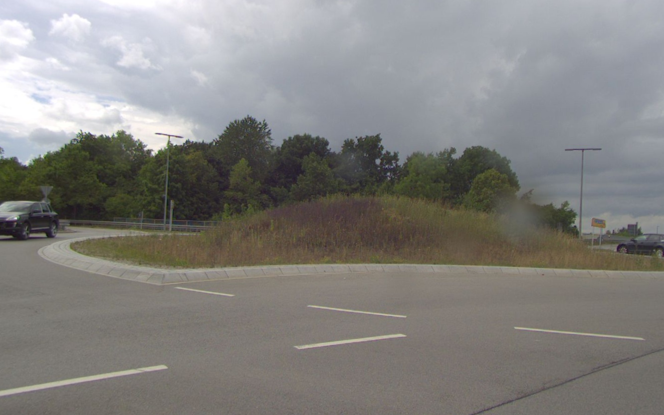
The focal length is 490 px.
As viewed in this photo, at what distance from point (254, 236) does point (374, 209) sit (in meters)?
6.38

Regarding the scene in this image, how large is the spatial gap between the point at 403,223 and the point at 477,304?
12.7 metres

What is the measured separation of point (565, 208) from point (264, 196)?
4569cm

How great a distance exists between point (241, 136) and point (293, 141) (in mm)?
7600

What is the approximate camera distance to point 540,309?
8556 mm

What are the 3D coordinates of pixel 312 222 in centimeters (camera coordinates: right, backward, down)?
(-87, -2129, 64)

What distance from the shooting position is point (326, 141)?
238ft

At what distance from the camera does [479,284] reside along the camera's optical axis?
11387 mm

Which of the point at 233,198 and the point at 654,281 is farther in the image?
the point at 233,198

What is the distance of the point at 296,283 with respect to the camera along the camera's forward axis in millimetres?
10218

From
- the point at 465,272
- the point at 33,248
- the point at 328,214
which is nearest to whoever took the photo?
the point at 465,272

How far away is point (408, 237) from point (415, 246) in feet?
2.24

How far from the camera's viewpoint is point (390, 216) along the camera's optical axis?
22365 mm

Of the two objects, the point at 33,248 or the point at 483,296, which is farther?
the point at 33,248

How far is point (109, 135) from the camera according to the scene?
239ft

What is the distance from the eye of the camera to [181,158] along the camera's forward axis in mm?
58709

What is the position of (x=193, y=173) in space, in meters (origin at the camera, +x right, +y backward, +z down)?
(-17.25, -59.99, -4.07)

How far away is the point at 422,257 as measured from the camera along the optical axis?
50.6 ft

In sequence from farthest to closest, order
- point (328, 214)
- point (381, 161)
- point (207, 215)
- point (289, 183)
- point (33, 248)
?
point (381, 161) > point (289, 183) > point (207, 215) > point (328, 214) > point (33, 248)

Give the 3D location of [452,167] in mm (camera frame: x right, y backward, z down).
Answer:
(16652, -70193, -5429)

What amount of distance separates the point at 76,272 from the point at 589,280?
1235 cm

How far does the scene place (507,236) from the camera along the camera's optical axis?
2214 cm

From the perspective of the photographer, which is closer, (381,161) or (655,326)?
(655,326)
